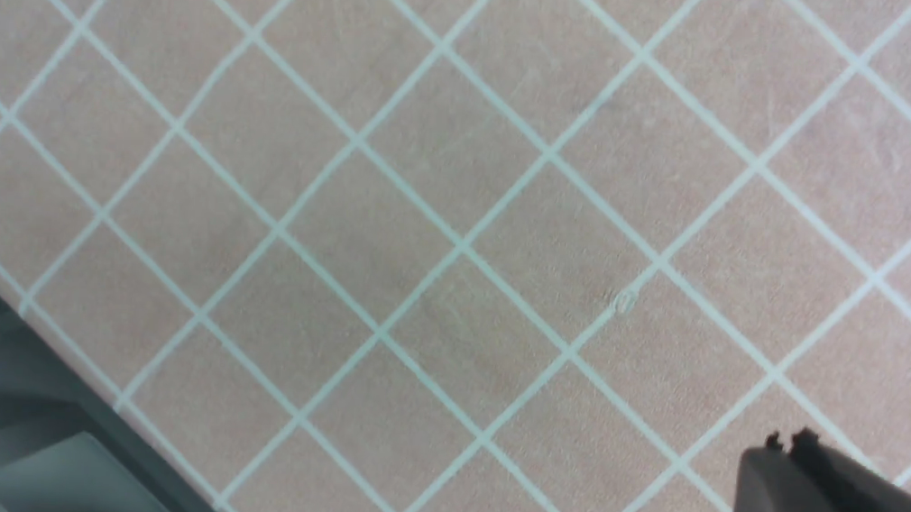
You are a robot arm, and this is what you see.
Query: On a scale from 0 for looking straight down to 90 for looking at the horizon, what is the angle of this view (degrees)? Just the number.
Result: 9
